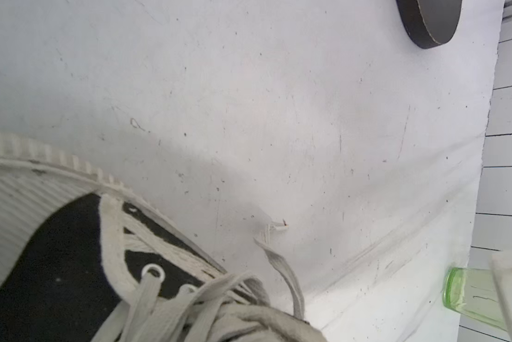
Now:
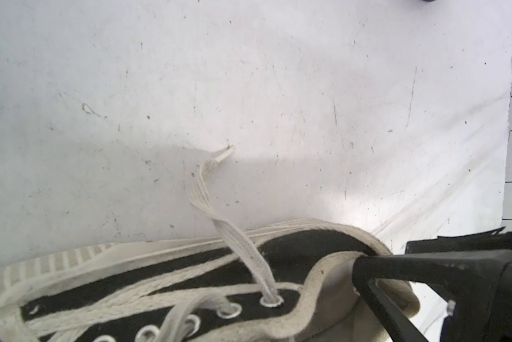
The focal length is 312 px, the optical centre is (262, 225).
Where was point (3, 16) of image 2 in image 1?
[72, 35]
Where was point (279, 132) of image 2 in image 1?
[292, 156]
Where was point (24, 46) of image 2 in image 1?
[87, 62]
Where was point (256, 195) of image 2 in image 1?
[269, 211]
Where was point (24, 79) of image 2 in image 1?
[84, 93]
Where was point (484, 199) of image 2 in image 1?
[457, 228]
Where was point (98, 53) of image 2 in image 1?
[148, 74]
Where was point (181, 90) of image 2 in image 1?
[215, 112]
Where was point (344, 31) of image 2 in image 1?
[353, 69]
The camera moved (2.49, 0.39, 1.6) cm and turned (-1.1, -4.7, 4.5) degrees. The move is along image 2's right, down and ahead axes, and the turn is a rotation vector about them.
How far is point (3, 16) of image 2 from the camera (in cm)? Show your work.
Same point in image 1: (72, 35)
Lens distortion: small, but non-square pixels can throw off triangulation
Depth ≈ 11.9 cm
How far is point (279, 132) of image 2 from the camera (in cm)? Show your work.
Same point in image 1: (292, 156)
Lens distortion: small, but non-square pixels can throw off triangulation
Depth ≈ 20.5 cm
